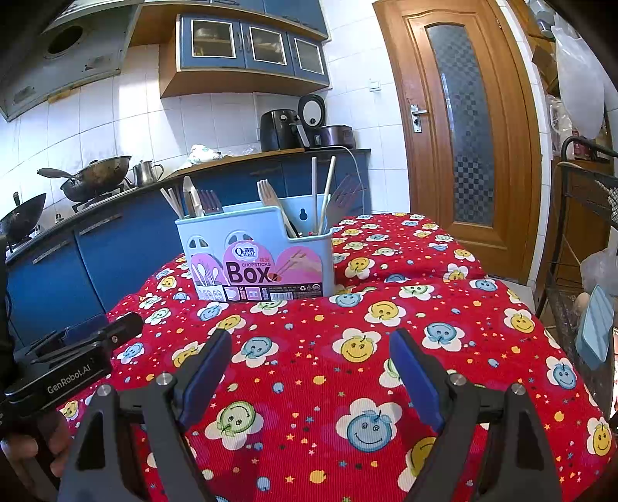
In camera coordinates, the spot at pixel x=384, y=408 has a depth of 12.4 cm.
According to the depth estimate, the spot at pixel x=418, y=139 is 113.9 cm from the camera.
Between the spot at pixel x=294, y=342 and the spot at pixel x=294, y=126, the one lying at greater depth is the spot at pixel x=294, y=126.
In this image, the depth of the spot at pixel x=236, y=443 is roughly 11.4 cm.
